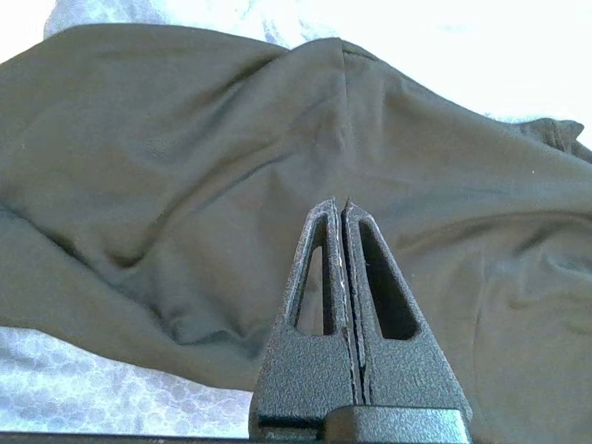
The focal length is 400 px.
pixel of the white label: Not found
